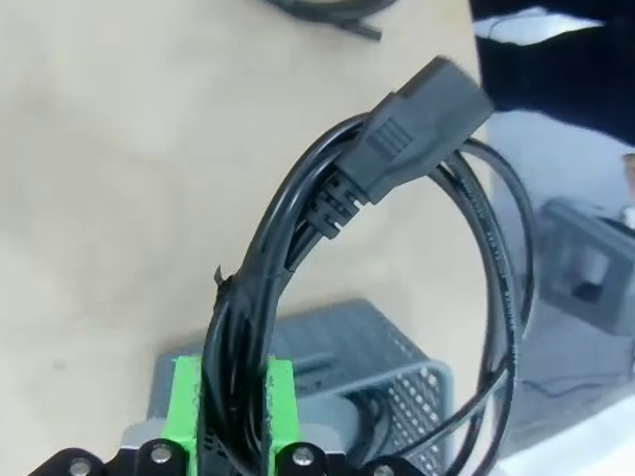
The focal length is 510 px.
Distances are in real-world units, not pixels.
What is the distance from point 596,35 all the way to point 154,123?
0.57 m

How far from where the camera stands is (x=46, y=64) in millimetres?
314

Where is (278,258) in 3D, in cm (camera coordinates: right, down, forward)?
(-1.0, 0.6, 13.4)

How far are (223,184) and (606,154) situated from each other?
1585 millimetres

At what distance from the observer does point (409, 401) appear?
1.363 ft

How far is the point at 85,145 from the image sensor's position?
0.34 metres

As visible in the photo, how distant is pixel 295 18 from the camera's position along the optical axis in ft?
1.15

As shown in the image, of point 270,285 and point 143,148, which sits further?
point 143,148

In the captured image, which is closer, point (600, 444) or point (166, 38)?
point (166, 38)

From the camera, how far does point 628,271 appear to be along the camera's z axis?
122.9 cm

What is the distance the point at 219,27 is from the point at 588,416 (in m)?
2.22

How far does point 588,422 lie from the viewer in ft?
6.21

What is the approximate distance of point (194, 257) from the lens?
0.39m

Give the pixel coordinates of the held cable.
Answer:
(388,133)

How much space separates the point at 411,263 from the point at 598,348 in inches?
69.45

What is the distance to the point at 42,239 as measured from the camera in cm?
35.1

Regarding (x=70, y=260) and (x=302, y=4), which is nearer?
(x=302, y=4)

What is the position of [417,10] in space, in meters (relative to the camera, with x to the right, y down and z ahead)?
(0.082, -0.181, 0.373)
